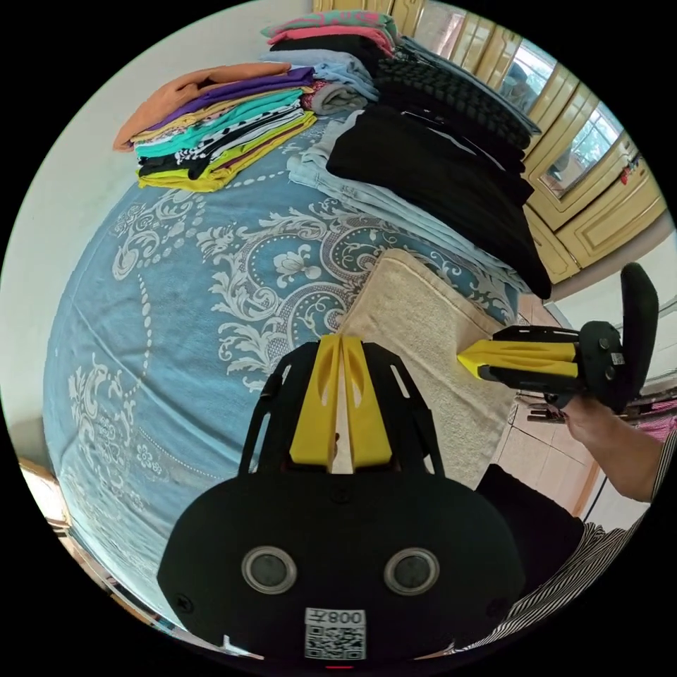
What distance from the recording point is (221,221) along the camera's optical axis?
0.298 m

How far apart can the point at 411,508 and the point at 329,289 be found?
0.278 m

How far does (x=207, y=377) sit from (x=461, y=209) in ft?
1.527

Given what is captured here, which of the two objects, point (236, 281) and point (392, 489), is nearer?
point (392, 489)

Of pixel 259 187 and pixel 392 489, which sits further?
pixel 259 187

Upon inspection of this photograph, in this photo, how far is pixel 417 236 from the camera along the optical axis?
0.316m

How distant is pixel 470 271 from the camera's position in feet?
1.007

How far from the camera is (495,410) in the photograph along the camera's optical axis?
0.828ft

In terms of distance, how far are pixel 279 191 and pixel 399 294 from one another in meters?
0.318

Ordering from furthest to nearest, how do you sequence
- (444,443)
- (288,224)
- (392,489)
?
(288,224) > (444,443) > (392,489)

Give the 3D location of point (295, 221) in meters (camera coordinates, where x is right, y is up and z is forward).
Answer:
(-0.082, 0.221, 0.305)

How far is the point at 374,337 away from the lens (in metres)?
0.270

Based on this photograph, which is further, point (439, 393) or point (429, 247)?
point (429, 247)

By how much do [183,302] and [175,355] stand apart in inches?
3.50

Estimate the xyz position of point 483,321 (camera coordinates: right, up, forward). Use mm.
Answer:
(241, 41, 284)

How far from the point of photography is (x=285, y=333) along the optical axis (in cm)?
27.0

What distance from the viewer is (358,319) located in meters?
0.276

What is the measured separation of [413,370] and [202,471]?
357 mm

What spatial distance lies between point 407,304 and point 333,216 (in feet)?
0.672

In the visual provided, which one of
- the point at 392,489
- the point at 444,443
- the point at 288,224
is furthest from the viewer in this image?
the point at 288,224

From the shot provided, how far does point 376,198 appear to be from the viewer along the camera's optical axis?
0.287 m

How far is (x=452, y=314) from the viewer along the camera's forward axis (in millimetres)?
283

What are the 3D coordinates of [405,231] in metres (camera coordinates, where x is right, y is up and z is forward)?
(0.115, 0.208, 0.315)
